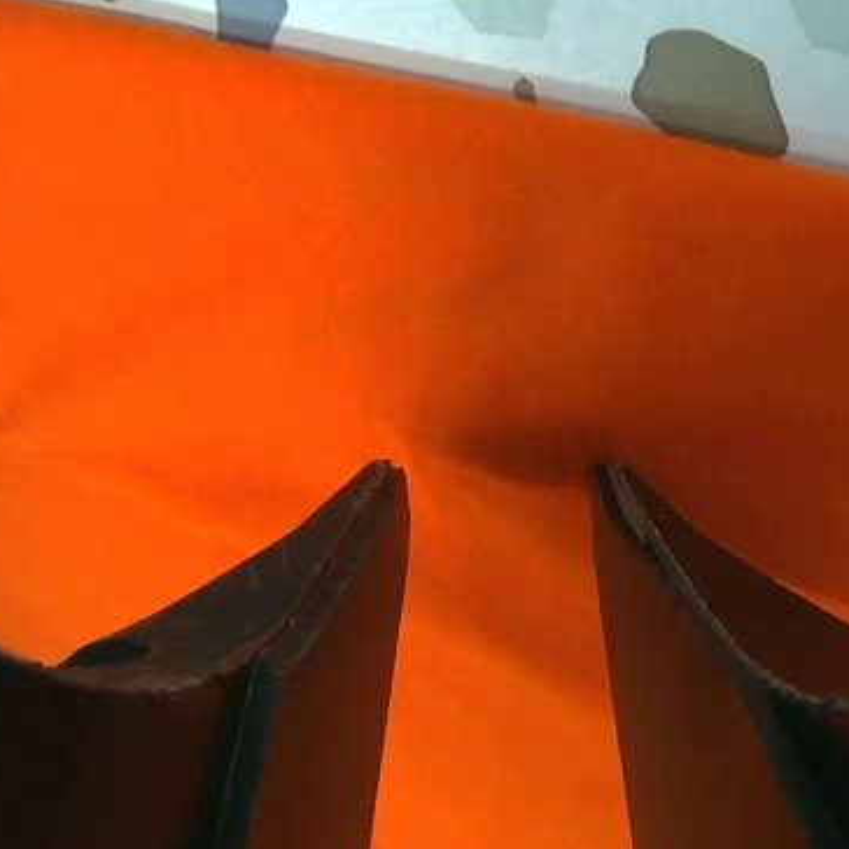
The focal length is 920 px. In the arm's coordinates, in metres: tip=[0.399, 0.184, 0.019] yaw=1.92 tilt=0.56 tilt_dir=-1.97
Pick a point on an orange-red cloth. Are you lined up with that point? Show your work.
Orange-red cloth: at (101, 283)
Going straight down, the gripper lands at: (510, 460)
Gap right in the picture ≈ -0.085 m
Gap up in the picture ≈ 0.018 m
Picture right, in the arm's axes = (cos(yaw), sin(yaw)) = (cos(1.92), sin(1.92)) = (-0.342, 0.940)
Picture up, in the arm's axes = (-sin(yaw), cos(yaw)) = (-0.940, -0.342)
Move = gap right × picture right + gap up × picture up = -0.085 × (-0.342, 0.940) + 0.018 × (-0.940, -0.342) = (0.012, -0.086) m
Goal = tip + move = (0.399, 0.184) + (0.012, -0.086) = (0.411, 0.098) m
Distance to move = √(0.012² + (-0.086)²) = 0.087 m
Lined up (within 0.02 m)? 0.087 ≥ 0.02, so no
